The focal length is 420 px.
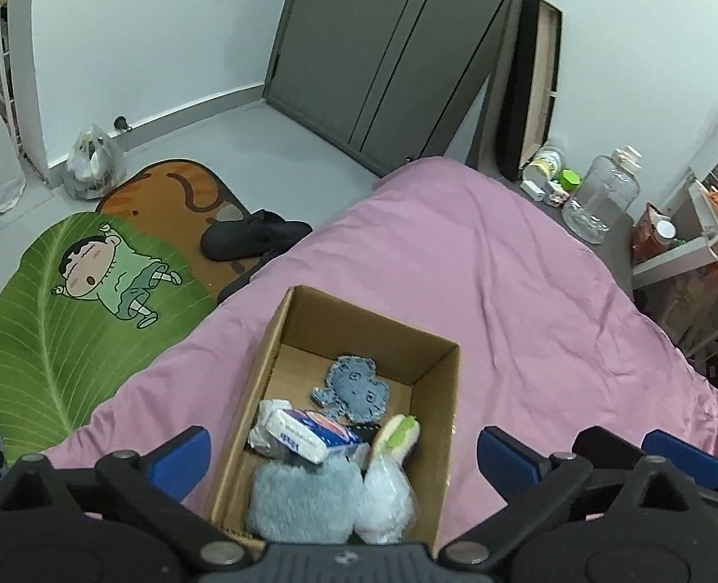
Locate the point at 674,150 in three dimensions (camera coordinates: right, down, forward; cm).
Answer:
(85.3, -40.3, 84.4)

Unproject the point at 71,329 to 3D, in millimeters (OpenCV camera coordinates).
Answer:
(-634, 71, 764)

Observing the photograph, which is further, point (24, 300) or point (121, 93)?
point (121, 93)

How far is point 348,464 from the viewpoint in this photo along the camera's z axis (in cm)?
28.6

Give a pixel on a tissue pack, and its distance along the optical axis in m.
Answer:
[307,434], 0.278 m

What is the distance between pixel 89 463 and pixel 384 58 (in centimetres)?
135.1

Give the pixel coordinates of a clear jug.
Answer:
(600, 192)

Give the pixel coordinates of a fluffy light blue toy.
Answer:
(299, 498)

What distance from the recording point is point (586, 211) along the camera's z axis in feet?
2.58

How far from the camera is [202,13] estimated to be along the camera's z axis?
1.03m

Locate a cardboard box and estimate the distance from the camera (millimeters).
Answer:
(434, 382), 365 millimeters

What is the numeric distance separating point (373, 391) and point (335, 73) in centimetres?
131.7

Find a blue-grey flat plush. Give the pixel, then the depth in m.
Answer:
(352, 391), 0.370 m

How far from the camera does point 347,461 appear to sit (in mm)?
290

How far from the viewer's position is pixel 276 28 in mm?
1342

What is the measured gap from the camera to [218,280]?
97.3 centimetres

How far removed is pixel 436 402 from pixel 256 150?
1244 mm

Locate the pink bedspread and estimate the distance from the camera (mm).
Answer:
(518,292), 562 mm

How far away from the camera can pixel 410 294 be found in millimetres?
499

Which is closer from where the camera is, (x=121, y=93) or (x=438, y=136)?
(x=121, y=93)

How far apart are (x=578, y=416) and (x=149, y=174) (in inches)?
48.86

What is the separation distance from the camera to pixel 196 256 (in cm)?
99.6

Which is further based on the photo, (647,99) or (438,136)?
(438,136)
